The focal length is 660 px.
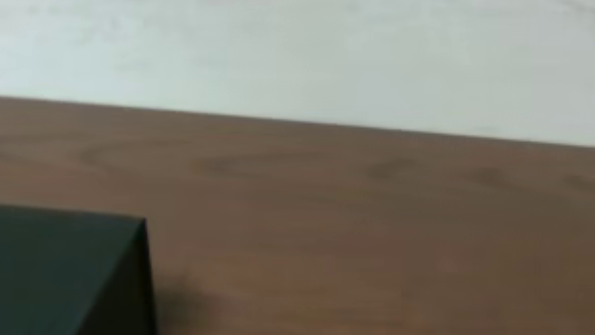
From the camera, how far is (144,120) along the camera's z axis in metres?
0.61

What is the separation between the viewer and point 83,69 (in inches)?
24.37

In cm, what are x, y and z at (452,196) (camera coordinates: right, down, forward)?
(12.3, 2.3, 51.0)

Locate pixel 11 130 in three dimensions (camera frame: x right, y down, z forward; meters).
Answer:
(-0.248, -0.032, 0.585)

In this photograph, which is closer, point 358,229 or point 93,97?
point 358,229

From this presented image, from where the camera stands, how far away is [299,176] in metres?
0.53

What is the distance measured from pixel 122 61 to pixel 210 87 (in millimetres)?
83

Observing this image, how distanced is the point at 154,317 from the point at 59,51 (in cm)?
36.2

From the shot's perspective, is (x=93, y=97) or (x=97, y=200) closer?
(x=97, y=200)

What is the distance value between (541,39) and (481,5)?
0.06 meters

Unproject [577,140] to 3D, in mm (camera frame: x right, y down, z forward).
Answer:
(256, -25, 587)

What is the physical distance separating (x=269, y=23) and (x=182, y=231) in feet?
0.70

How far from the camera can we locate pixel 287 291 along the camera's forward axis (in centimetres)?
39.7

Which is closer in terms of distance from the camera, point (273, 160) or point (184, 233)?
point (184, 233)

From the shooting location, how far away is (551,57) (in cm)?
55.7

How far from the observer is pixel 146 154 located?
1.821 feet

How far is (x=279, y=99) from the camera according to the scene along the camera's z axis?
60.4 centimetres

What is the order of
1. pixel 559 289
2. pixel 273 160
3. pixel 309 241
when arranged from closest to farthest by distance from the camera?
pixel 559 289
pixel 309 241
pixel 273 160

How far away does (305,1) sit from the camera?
561 mm

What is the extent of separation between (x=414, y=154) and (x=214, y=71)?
0.19 meters

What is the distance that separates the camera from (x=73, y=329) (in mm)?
245

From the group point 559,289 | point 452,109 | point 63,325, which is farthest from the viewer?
point 452,109

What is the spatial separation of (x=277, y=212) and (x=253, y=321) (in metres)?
0.12
